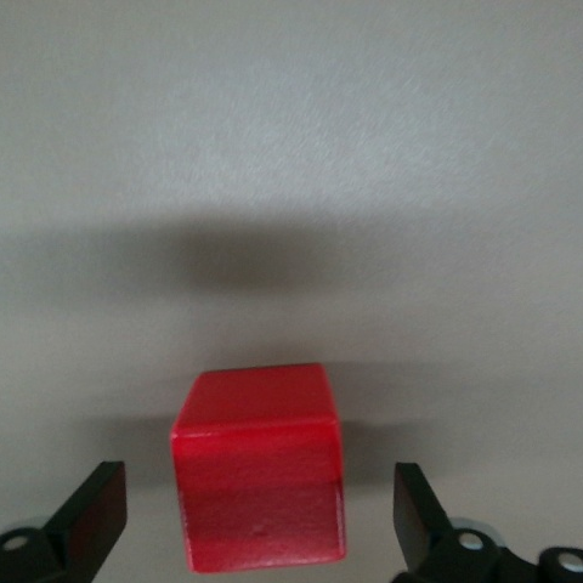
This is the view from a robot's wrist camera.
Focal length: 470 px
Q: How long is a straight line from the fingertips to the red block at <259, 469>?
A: 24 millimetres
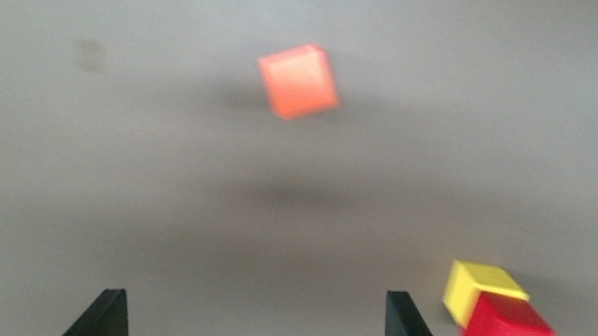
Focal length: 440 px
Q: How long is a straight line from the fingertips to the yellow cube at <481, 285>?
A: 317 millimetres
